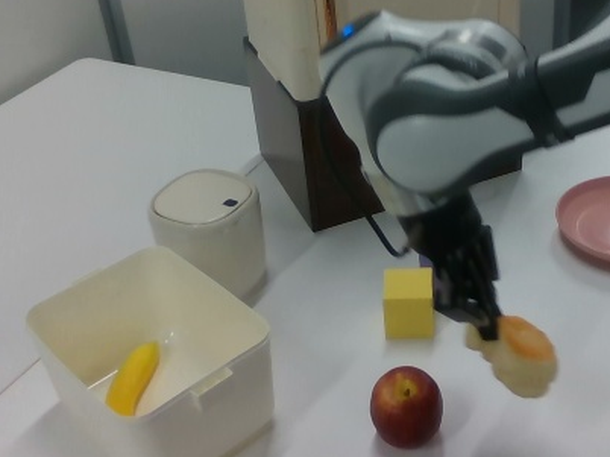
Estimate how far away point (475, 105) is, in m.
0.67
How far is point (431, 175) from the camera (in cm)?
69.9
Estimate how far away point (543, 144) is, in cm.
66.8
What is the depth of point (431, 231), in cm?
85.9
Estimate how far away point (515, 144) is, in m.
0.67
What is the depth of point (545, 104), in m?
0.65
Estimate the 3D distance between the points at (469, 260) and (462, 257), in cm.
0.9
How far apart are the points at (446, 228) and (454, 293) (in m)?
0.07
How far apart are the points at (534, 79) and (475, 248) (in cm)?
29.9
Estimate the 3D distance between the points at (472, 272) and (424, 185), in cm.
21.0
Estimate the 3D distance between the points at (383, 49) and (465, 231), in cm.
19.5
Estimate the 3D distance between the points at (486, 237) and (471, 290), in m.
0.07
